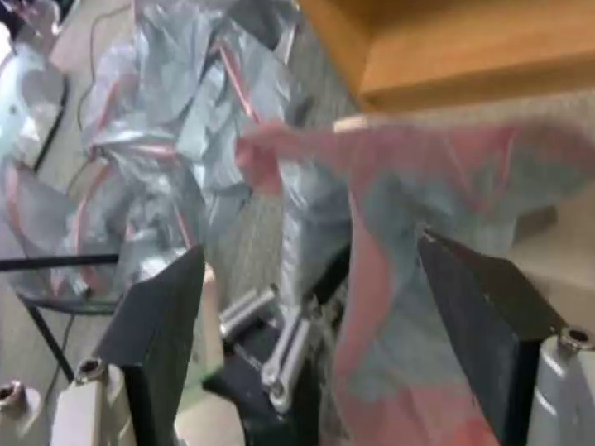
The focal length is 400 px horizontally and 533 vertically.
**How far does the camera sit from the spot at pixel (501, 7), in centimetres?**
50.9

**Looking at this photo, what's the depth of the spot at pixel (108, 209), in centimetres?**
87.1

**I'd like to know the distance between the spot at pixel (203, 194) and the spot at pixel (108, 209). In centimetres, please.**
23.3

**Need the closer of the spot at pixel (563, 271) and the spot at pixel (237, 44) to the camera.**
spot at pixel (563, 271)

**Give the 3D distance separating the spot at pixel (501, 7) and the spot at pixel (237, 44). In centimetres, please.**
43.3

